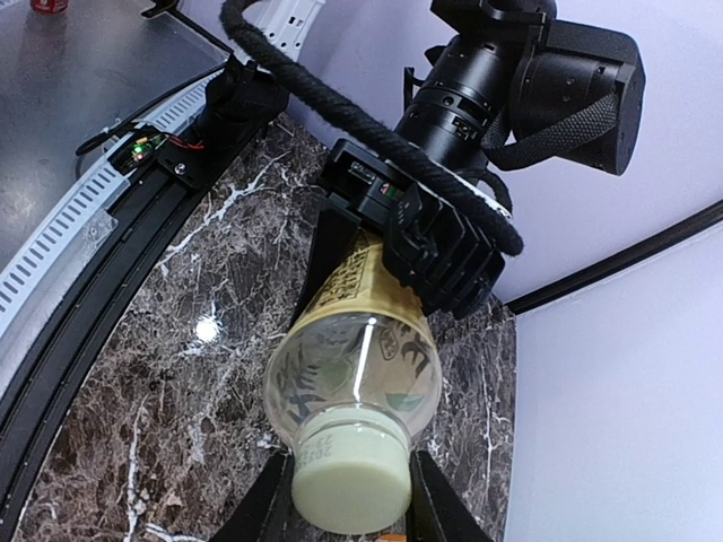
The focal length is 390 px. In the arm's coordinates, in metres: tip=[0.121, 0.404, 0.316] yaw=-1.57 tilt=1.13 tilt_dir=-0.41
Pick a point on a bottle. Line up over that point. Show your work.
Bottle: at (353, 381)
Going straight down, the gripper lands at: (352, 468)
Offset right in the image ~ -0.001 m
Offset up in the image ~ 0.024 m
Image right, in the arm's axes = (cos(yaw), sin(yaw)) = (cos(-1.57), sin(-1.57)) = (0.001, -1.000)
Image up, in the arm's axes = (-sin(yaw), cos(yaw)) = (1.000, 0.001)
Move = offset right * image right + offset up * image up = -0.001 * (0.001, -1.000) + 0.024 * (1.000, 0.001) = (0.024, 0.001) m
Goal = tip + move = (0.121, 0.404) + (0.024, 0.001) = (0.145, 0.405) m
Length of the move = sqrt(0.024**2 + 0.001**2) = 0.024 m
Lined up before the move (within 0.02 m)? 0.024 >= 0.02, so no
